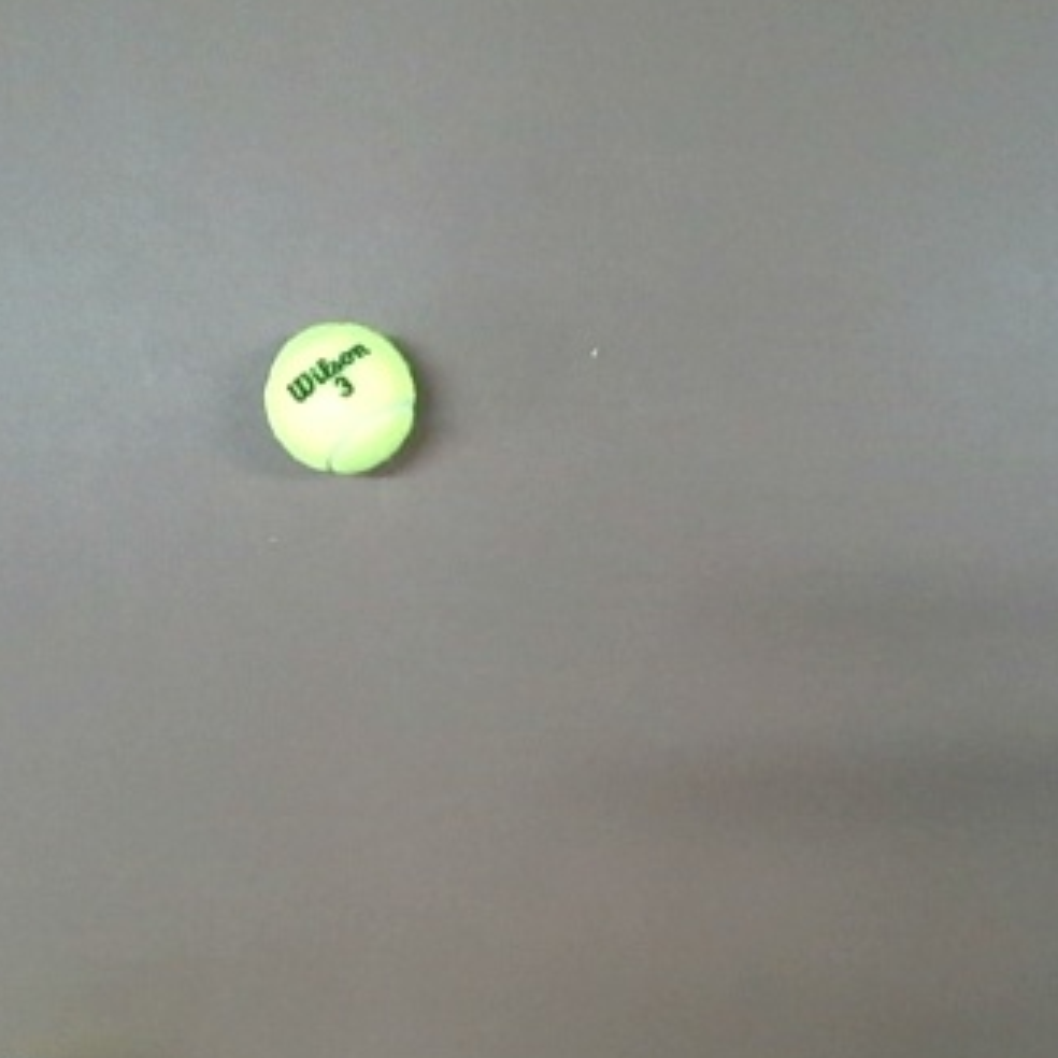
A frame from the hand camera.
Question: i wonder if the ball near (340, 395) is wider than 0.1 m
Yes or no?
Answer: no

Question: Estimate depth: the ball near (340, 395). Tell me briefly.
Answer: The camera is 0.559 m from the ball near (340, 395).

